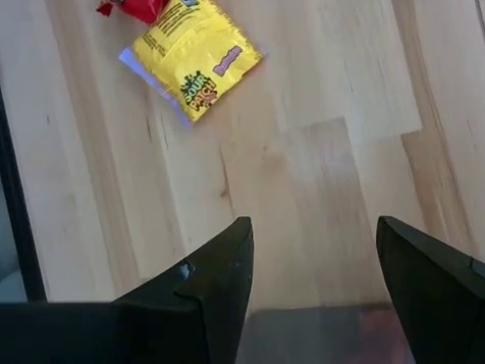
Would the hand remain short of the yellow packet following a 23 cm forward move along its axis? Answer: no
Sideways move to line up with the yellow packet, please. Roughly is fine. Answer in a sentence. Answer: It comes to 7 cm left.
camera view, up or down, to get the fingers pointed at the yellow packet
Answer in a sentence. Answer: Move up in the image.
